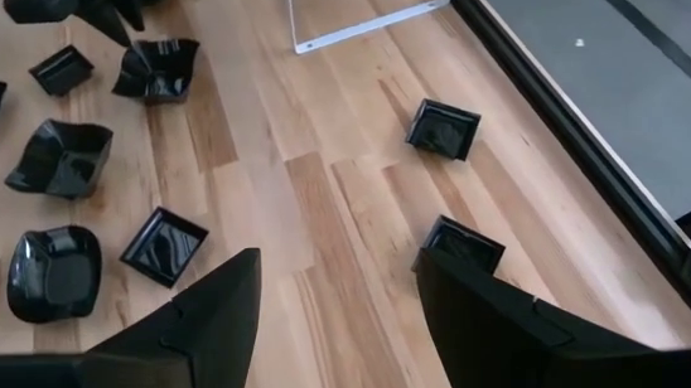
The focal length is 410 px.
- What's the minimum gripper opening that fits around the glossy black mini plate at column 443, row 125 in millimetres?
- Approximately 62 mm
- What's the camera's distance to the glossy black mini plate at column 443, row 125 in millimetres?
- Approximately 425 mm
